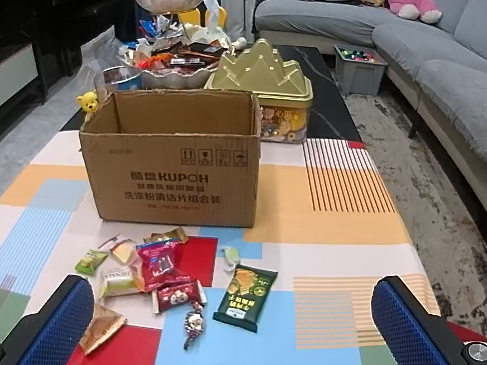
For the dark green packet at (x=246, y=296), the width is 47 mm.
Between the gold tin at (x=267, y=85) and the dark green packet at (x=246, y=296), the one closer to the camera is the dark green packet.
